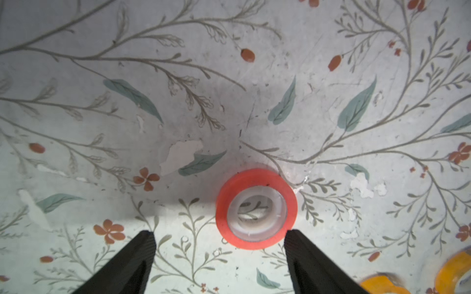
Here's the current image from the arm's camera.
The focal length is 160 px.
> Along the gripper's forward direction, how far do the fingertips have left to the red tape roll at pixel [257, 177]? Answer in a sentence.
The red tape roll at pixel [257, 177] lies ahead of the gripper tips, along the gripper axis, by 0.8 in.
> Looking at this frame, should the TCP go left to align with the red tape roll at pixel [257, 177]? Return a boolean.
false
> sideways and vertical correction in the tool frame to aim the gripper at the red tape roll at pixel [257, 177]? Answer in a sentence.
To center the red tape roll at pixel [257, 177] on the tool axis, the gripper moves 0.8 in right and 1.0 in up.
